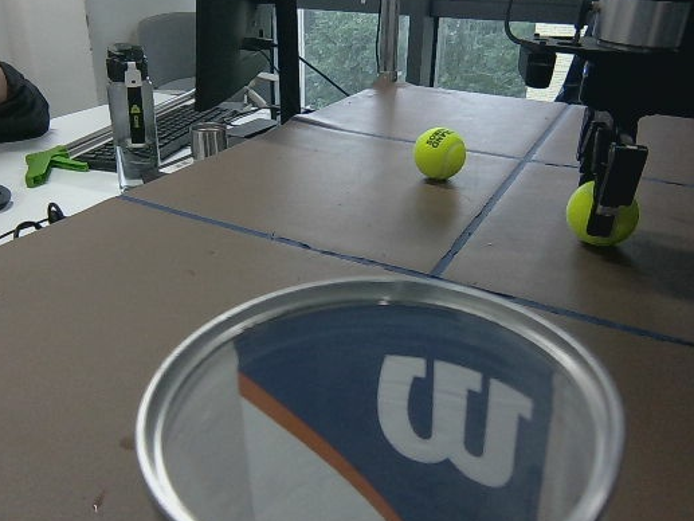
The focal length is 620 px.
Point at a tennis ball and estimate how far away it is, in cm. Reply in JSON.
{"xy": [439, 148], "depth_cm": 78.2}
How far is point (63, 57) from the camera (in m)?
2.290
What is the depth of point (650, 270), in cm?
59.5
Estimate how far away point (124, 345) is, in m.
0.474
